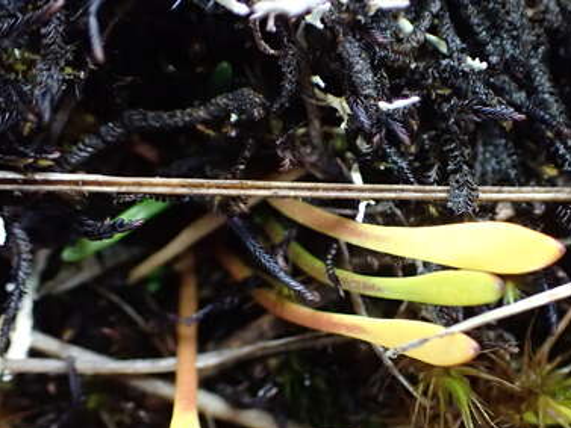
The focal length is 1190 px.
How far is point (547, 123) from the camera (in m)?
0.123
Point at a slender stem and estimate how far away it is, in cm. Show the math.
Location: (187, 338)
Edge pixels: (185, 409), (188, 251)
Apparent size = sqrt((188 - 185)**2 + (409 - 251)**2) = 158 px
Actual size ~ 1.7 cm
Depth = focal length * actual size / apparent size = 1190 * 1.7 / 158 = 12.8 cm
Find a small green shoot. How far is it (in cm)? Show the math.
Location: (126, 215)
Edge pixels: (64, 260), (162, 201)
Apparent size = sqrt((162 - 64)**2 + (260 - 201)**2) = 114 px
Actual size ~ 1.2 cm
Depth = focal length * actual size / apparent size = 1190 * 1.2 / 114 = 12.5 cm
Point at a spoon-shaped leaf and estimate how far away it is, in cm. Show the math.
Location: (438, 241)
Edge pixels: (268, 201), (559, 256)
Apparent size = sqrt((559 - 268)**2 + (256 - 201)**2) = 296 px
Actual size ~ 2.8 cm
Depth = focal length * actual size / apparent size = 1190 * 2.8 / 296 = 11.3 cm
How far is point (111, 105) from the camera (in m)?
0.125
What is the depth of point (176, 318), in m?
0.132
